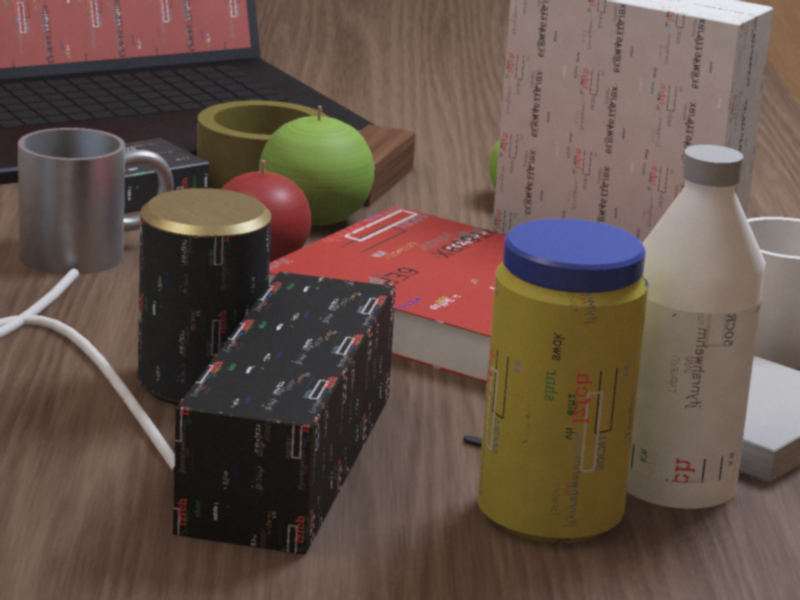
The z-distance from the camera to the laptop @ (134, 69) is 1.86 metres.
The depth of the bottle @ (697, 339) is 1.13 metres.
Of the can @ (196, 281) and pixel (617, 178), the camera is closer to the can @ (196, 281).
Taking depth into account, pixel (299, 327) and pixel (617, 178) are 0.34 metres apart.
The estimated depth of pixel (219, 270) from the camera is 1.22 metres.
From the lens, pixel (542, 515) is about 1.11 metres away.
Depth-wise, of pixel (260, 1) and the jar @ (562, 379), the nearer is the jar @ (562, 379).
Comparing pixel (554, 119) and pixel (299, 327), the smaller distance from the camera belongs to pixel (299, 327).
